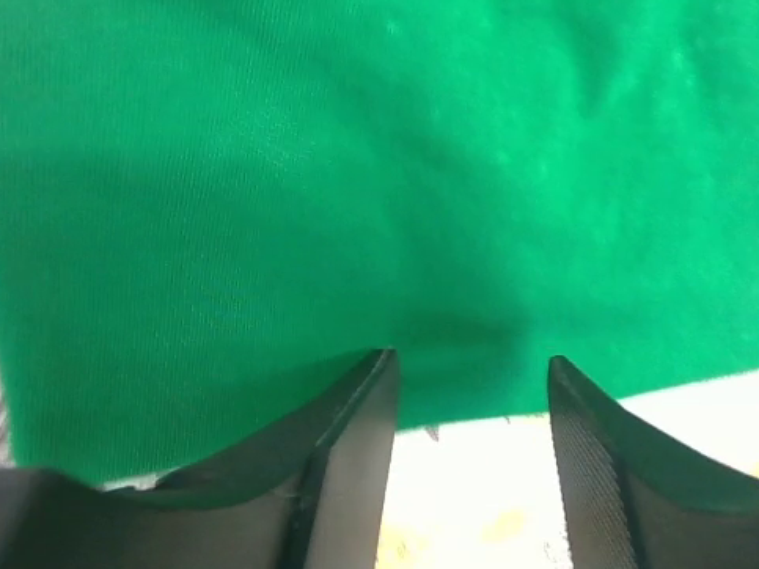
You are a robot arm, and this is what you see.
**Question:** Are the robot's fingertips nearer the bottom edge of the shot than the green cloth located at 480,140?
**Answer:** Yes.

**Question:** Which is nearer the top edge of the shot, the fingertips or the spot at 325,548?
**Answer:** The fingertips.

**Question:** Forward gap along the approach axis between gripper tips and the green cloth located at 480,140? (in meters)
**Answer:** 0.038 meters.

